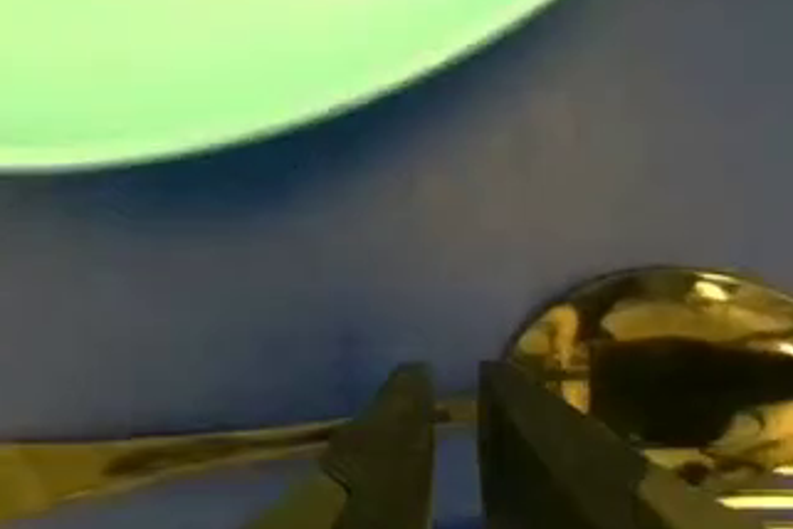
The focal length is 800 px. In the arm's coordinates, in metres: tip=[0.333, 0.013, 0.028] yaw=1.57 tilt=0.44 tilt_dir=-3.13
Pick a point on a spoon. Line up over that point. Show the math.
Spoon: pixel (683, 352)
Spot straight below the gripper: (432, 374)
Gap right in the picture ≈ 0.044 m
Gap up in the picture ≈ 0.004 m
Picture right, in the arm's axes = (cos(yaw), sin(yaw)) = (cos(1.57), sin(1.57)) = (0.001, 1.000)
Picture up, in the arm's axes = (-sin(yaw), cos(yaw)) = (-1.000, 0.001)
Move = gap right * picture right + gap up * picture up = 0.044 * (0.001, 1.000) + 0.004 * (-1.000, 0.001) = (-0.004, 0.044) m
Goal = tip + move = (0.333, 0.013) + (-0.004, 0.044) = (0.329, 0.057) m
Length of the move = sqrt((-0.004)^2 + 0.044^2) = 0.044 m
Already lined up (within 0.02 m)? 0.044 >= 0.02, so no
